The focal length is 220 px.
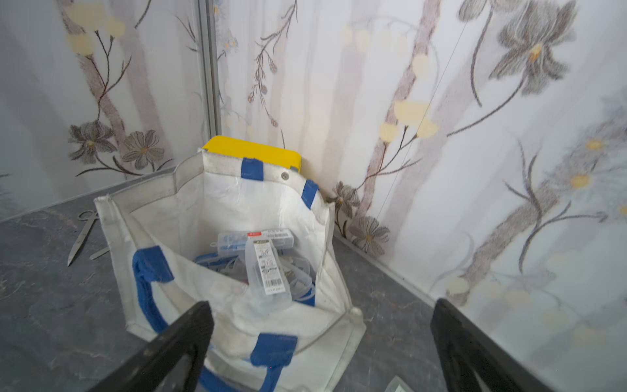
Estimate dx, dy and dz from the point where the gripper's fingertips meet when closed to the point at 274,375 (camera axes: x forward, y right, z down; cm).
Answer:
(10.2, -3.9, 10.3)

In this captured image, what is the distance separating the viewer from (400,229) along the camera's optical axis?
19.00 inches

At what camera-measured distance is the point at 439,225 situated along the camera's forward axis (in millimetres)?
433

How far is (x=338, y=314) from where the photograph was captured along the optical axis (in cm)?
24.0

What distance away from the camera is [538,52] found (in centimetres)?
29.6

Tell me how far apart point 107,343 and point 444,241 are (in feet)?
1.921

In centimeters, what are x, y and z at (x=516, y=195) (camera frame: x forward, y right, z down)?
(35.1, 31.5, 0.8)

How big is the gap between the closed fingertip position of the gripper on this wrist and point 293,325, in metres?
0.178

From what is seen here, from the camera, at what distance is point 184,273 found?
0.783 ft

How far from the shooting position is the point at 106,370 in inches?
12.09

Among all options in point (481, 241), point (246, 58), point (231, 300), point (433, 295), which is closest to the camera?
point (231, 300)

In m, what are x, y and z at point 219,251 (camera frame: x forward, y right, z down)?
(0.368, -0.164, 0.094)

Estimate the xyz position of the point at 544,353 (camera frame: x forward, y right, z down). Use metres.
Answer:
(0.388, 0.397, 0.268)

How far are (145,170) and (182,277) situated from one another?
0.529 m

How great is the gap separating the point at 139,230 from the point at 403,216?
44.0cm

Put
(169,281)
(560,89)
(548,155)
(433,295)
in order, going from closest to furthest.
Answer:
1. (169,281)
2. (560,89)
3. (548,155)
4. (433,295)

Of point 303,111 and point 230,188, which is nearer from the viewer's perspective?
point 230,188

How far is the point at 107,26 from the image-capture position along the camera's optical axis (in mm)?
448

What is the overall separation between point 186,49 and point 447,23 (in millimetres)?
597

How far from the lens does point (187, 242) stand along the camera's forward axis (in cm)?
33.5

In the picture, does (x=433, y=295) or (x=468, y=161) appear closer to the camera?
(x=468, y=161)

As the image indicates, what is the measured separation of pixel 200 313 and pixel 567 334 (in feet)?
1.818

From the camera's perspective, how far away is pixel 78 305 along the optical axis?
35.8 cm

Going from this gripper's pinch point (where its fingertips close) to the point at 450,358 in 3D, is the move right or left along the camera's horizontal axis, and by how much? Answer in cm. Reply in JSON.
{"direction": "right", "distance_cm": 4.9}

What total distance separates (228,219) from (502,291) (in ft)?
1.643

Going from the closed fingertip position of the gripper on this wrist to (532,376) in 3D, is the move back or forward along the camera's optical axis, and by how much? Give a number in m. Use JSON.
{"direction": "back", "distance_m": 0.035}

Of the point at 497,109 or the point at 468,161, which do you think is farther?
the point at 468,161
